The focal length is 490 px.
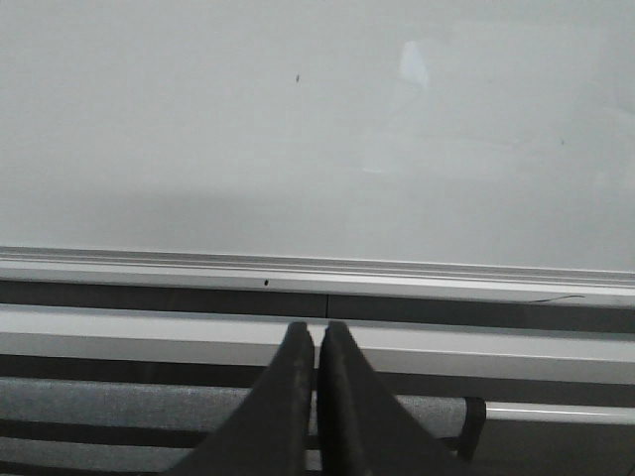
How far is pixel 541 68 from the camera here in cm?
19.5

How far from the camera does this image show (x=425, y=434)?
0.071m

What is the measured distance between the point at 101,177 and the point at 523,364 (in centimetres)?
22.8

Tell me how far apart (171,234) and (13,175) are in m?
0.073

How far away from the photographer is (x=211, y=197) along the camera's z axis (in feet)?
0.755

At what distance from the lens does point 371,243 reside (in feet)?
0.782

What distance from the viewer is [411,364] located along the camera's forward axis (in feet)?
0.845

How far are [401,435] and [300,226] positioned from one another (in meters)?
0.170

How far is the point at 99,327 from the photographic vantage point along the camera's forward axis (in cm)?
25.4

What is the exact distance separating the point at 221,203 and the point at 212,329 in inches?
2.87

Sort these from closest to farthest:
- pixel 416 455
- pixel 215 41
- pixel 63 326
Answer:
pixel 416 455 → pixel 215 41 → pixel 63 326

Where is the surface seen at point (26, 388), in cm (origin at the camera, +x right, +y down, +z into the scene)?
(-15.9, 9.3, 27.0)

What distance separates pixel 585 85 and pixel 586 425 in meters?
0.196

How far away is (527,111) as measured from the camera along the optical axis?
0.204m

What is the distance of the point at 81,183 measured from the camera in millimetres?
226

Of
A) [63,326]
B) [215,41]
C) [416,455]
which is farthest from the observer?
[63,326]

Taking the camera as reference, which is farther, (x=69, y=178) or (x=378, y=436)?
(x=69, y=178)

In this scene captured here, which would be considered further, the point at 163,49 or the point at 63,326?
the point at 63,326

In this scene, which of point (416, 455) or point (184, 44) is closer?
point (416, 455)

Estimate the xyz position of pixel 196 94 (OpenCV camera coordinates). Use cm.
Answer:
(-5.1, -5.2, 20.6)

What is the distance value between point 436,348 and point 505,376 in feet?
0.138

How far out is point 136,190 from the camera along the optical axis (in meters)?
0.228

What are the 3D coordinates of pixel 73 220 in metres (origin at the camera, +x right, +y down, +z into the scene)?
(-0.116, 0.001, 0.235)
